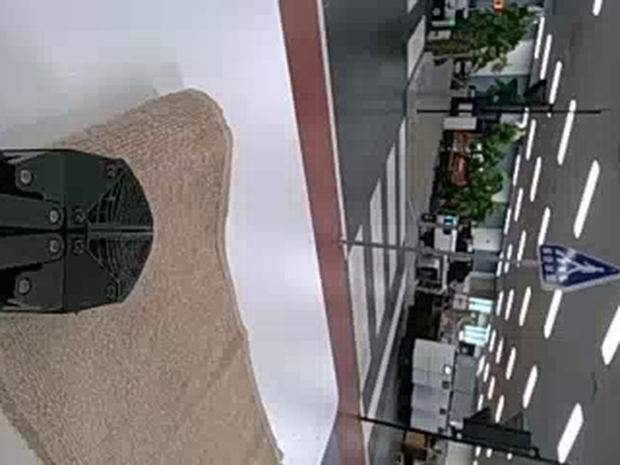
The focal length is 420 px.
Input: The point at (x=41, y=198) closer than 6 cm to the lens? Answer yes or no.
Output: No
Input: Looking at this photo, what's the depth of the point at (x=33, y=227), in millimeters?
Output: Close to 147 mm.
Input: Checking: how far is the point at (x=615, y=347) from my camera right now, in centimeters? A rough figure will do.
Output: It's 424 cm away.
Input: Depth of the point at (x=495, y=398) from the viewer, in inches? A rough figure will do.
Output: Maybe 323 in.
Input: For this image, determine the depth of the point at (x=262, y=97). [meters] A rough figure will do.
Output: It's about 0.40 m away.
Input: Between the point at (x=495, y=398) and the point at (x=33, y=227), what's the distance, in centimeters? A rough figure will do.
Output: Straight line: 940 cm.
